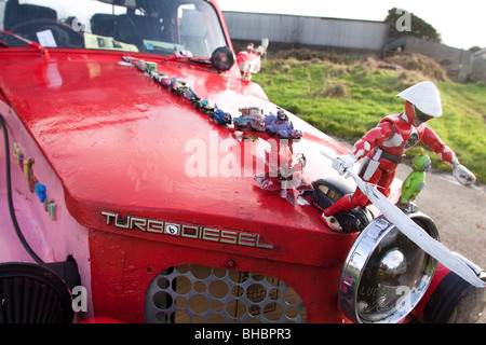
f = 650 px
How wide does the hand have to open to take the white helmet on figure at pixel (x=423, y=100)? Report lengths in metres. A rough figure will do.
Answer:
0.07
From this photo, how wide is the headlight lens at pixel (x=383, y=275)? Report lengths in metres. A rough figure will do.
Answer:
0.15
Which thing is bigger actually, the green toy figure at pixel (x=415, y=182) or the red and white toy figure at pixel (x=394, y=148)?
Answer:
red and white toy figure
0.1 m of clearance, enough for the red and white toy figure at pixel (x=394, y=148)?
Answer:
no
